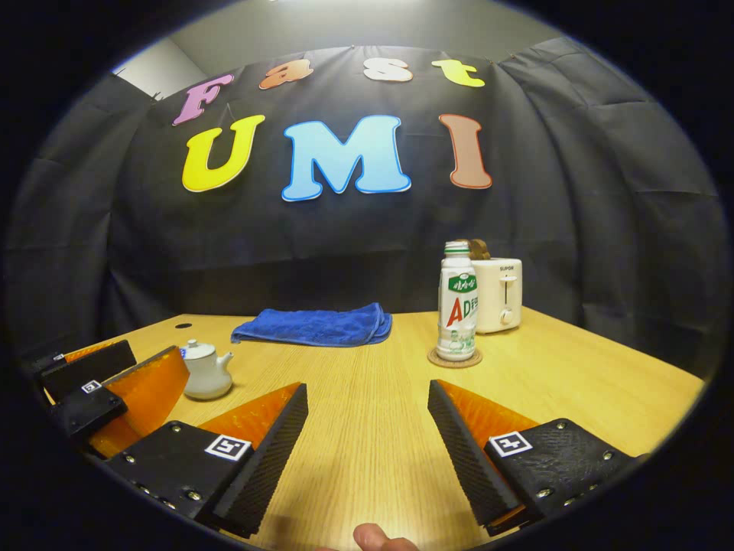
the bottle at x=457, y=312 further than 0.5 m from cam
nope
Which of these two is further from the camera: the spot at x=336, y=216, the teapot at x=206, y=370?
the spot at x=336, y=216
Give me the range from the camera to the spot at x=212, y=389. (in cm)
22.8 cm
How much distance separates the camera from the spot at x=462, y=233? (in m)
0.643 m
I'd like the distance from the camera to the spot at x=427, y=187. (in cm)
62.4 cm
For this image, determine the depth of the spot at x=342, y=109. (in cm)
59.5 cm
